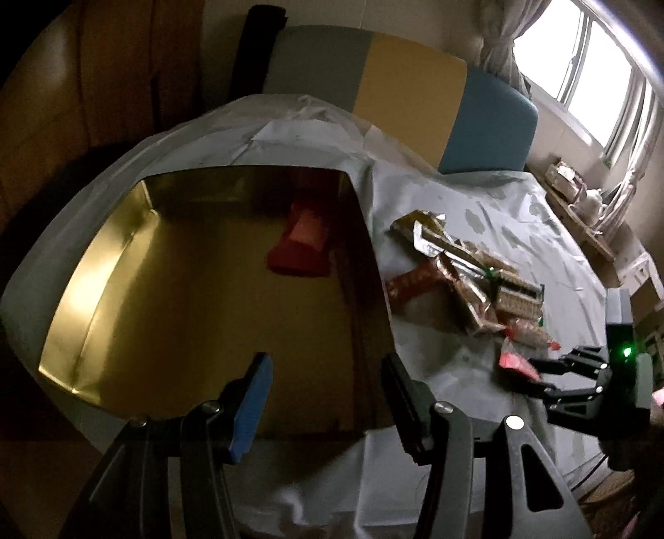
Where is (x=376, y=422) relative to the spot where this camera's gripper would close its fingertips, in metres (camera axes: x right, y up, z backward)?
(0.039, -0.066, -0.042)

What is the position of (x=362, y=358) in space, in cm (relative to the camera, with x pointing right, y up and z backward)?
(3.0, -5.7, -20.4)

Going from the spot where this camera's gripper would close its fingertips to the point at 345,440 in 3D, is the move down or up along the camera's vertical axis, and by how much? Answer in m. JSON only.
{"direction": "down", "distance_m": 0.076}

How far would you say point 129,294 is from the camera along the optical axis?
0.205 meters

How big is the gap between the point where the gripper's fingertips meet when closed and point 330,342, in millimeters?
83

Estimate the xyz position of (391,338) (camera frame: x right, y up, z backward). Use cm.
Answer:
(4.3, -3.1, -16.0)

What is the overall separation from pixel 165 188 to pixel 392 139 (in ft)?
2.743

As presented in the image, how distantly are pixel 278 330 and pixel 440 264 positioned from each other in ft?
0.547

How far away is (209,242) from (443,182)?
0.863 meters

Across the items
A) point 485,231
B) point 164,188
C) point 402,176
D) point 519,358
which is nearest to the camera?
point 519,358

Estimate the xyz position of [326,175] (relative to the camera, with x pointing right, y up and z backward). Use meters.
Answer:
(0.002, 0.138, -0.288)

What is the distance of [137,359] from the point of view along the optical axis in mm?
172

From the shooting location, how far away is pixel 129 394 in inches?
6.03

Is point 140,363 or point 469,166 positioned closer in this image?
point 140,363

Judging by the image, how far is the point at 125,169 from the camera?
346 mm

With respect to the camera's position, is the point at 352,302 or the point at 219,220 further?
the point at 219,220

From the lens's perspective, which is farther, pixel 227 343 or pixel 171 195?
pixel 171 195

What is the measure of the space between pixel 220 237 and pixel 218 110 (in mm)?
647

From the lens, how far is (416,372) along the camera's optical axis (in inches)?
8.05

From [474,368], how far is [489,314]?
66mm

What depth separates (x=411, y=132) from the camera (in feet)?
2.598

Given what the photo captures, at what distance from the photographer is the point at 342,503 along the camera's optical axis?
13.4 cm

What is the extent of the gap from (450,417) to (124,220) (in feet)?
1.137

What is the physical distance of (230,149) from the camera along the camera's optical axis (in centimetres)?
39.8

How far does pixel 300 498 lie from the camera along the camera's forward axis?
0.445 ft

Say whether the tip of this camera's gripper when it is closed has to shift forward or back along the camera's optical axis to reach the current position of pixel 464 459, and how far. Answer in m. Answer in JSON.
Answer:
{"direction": "back", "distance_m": 0.080}

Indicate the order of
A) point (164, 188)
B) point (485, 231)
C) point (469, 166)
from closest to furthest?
1. point (164, 188)
2. point (485, 231)
3. point (469, 166)
